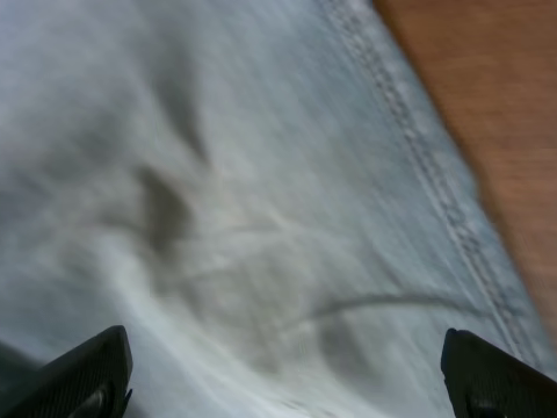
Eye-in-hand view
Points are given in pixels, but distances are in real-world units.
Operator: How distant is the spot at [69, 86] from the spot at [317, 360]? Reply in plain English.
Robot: About 16.9 cm apart.
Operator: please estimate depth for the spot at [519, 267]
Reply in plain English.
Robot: Depth: 12.9 cm.
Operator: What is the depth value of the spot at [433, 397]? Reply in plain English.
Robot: Maybe 14.5 cm.
